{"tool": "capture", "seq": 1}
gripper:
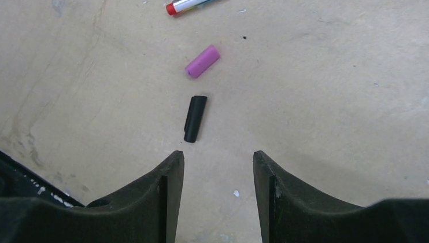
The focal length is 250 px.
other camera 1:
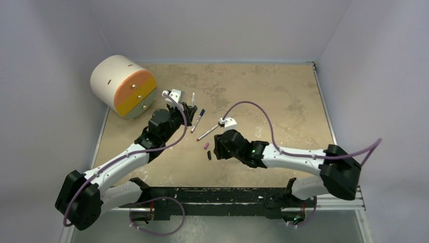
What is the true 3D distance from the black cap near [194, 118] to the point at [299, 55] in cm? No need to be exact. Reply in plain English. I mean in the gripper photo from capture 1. The real-world distance between the black cap near [194, 118] and the point at [299, 55] is approximately 10 centimetres.
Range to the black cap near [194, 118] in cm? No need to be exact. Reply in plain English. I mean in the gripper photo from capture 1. The distance from the camera to the black cap near [194, 118] comes out to 21 centimetres.
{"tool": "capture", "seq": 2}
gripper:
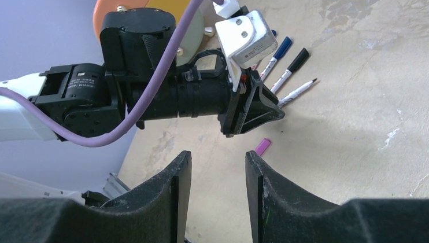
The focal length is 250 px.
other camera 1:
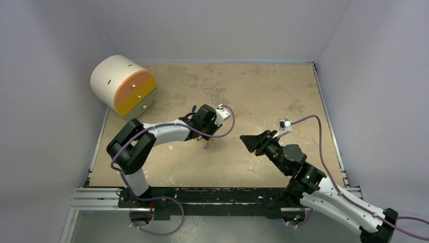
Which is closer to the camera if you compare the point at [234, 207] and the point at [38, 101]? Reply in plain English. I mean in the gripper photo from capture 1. Of the point at [234, 207] and the point at [38, 101], the camera is closer to the point at [234, 207].
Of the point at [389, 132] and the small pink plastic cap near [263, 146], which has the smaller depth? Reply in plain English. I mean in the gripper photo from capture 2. Looking at the point at [389, 132] and the small pink plastic cap near [263, 146], the camera sits closer to the point at [389, 132].
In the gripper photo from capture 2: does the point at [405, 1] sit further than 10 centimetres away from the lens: Yes
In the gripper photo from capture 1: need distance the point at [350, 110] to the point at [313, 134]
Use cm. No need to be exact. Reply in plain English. Going straight from the point at [350, 110] to the point at [313, 134] covers 3 centimetres.
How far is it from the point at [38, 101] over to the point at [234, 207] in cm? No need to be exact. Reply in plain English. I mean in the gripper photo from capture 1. The point at [234, 207] lies at a distance from the point at [38, 101] of about 24 centimetres.
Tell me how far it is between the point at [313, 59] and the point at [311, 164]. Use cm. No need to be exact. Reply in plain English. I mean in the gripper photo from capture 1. The distance from the point at [313, 59] to the point at [311, 164] is 8 centimetres.
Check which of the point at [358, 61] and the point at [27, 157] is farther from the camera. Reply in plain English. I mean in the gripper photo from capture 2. Comparing how far the point at [358, 61] and the point at [27, 157] are from the camera, the farther is the point at [27, 157].
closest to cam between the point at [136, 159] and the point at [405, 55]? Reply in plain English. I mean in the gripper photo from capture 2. Comparing how far the point at [136, 159] and the point at [405, 55] are from the camera, the nearer is the point at [405, 55].
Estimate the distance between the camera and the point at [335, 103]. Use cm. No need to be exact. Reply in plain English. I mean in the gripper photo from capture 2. The point at [335, 103] is at a depth of 33 centimetres.
